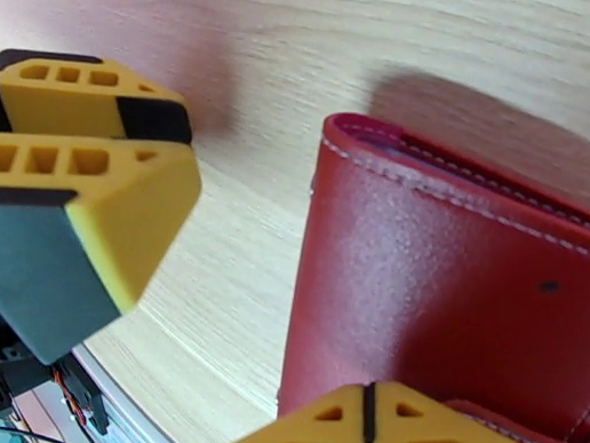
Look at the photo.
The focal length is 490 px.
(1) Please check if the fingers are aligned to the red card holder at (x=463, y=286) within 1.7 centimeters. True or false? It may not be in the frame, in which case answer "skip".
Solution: false
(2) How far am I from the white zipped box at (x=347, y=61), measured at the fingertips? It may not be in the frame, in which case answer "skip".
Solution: skip
